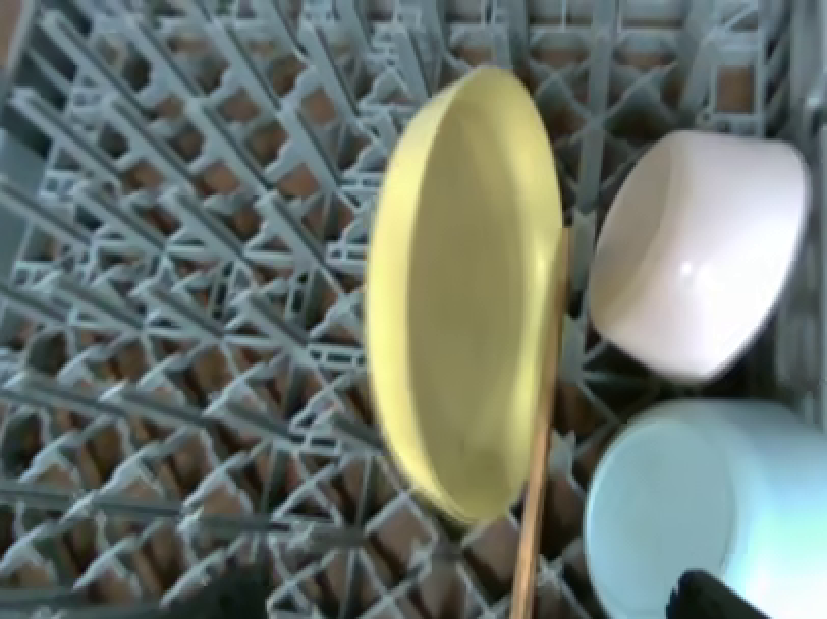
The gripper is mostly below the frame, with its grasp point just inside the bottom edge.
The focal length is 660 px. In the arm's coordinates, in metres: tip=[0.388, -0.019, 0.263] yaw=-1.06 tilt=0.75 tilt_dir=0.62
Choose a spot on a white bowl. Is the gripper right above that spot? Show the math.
White bowl: at (697, 245)
Spot straight below the gripper: (514, 578)
Error right in the picture ~ 0.075 m
Error up in the picture ~ 0.126 m
Picture right, in the arm's axes = (cos(yaw), sin(yaw)) = (cos(-1.06), sin(-1.06)) = (0.489, -0.872)
Picture up, in the arm's axes = (-sin(yaw), cos(yaw)) = (0.872, 0.489)
Move = error right * picture right + error up * picture up = 0.075 * (0.489, -0.872) + 0.126 * (0.872, 0.489) = (0.147, -0.004) m
New position = tip + move = (0.388, -0.019) + (0.147, -0.004) = (0.535, -0.023) m
Length of the move = sqrt(0.147**2 + (-0.004)**2) = 0.147 m
Lined up (within 0.02 m)? 0.147 >= 0.02, so no
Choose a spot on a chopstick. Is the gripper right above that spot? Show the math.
Chopstick: at (534, 501)
Spot straight below the gripper: (514, 578)
Error right in the picture ~ 0.010 m
Error up in the picture ~ 0.034 m
Picture right, in the arm's axes = (cos(yaw), sin(yaw)) = (cos(-1.06), sin(-1.06)) = (0.489, -0.872)
Picture up, in the arm's axes = (-sin(yaw), cos(yaw)) = (0.872, 0.489)
Move = error right * picture right + error up * picture up = 0.010 * (0.489, -0.872) + 0.034 * (0.872, 0.489) = (0.035, 0.008) m
New position = tip + move = (0.388, -0.019) + (0.035, 0.008) = (0.423, -0.011) m
Length of the move = sqrt(0.035**2 + 0.008**2) = 0.036 m
Lined up (within 0.02 m)? 0.036 >= 0.02, so no
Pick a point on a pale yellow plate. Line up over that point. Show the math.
Pale yellow plate: at (467, 216)
Spot straight below the gripper: (514, 578)
Error right in the picture ~ -0.016 m
Error up in the picture ~ 0.149 m
Picture right, in the arm's axes = (cos(yaw), sin(yaw)) = (cos(-1.06), sin(-1.06)) = (0.489, -0.872)
Picture up, in the arm's axes = (-sin(yaw), cos(yaw)) = (0.872, 0.489)
Move = error right * picture right + error up * picture up = -0.016 * (0.489, -0.872) + 0.149 * (0.872, 0.489) = (0.122, 0.087) m
New position = tip + move = (0.388, -0.019) + (0.122, 0.087) = (0.510, 0.068) m
Length of the move = sqrt(0.122**2 + 0.087**2) = 0.150 m
Lined up to begin with (within 0.02 m)? 0.150 >= 0.02, so no
